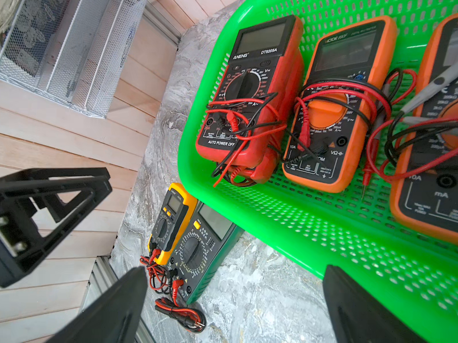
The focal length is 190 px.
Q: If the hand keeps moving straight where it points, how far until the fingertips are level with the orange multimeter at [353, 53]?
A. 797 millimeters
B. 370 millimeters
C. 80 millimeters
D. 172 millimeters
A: D
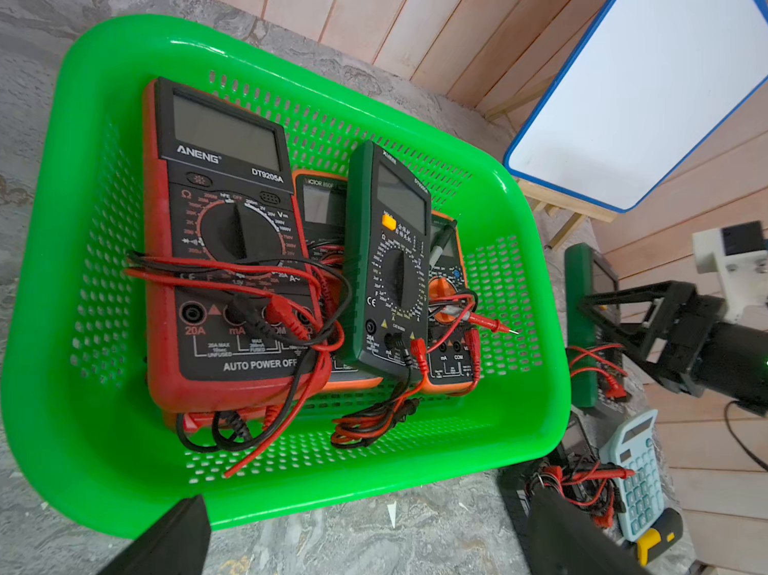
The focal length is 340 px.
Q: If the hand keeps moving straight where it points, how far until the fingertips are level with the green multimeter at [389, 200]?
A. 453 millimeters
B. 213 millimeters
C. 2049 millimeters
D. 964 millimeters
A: B
